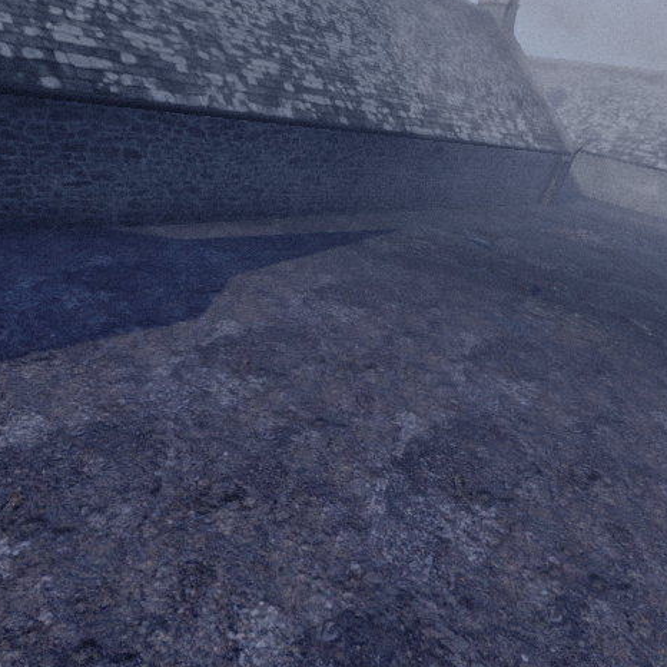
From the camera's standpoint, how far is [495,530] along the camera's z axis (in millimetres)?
5283

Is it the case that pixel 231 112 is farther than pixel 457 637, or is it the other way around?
pixel 231 112

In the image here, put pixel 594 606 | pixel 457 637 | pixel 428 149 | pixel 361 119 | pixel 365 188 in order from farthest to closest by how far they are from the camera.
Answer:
1. pixel 428 149
2. pixel 365 188
3. pixel 361 119
4. pixel 594 606
5. pixel 457 637

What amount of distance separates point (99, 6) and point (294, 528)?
1119 cm

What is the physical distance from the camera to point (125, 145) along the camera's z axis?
9.56m

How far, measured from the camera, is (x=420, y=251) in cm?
1351

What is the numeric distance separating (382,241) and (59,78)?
352 inches

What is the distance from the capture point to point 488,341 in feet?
30.3

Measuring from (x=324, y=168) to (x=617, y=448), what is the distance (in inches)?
415

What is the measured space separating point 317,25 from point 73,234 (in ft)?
34.4

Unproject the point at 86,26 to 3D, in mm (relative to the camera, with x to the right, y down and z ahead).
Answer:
(-5194, -6460, 8828)

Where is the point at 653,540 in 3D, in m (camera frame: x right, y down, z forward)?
(3.65, 2.33, 5.68)

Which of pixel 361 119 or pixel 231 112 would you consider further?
pixel 361 119

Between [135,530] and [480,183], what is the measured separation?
796 inches

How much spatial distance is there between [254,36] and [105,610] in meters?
13.4

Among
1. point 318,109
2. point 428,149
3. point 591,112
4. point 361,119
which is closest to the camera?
point 318,109

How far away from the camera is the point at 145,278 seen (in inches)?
336

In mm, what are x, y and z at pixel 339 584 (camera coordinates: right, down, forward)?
(45, 2228, 4357)

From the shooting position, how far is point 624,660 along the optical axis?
14.4ft

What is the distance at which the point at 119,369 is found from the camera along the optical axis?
20.2 feet

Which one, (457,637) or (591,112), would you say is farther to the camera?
(591,112)

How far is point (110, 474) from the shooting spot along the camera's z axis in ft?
15.6

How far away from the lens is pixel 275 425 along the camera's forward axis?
5904 millimetres
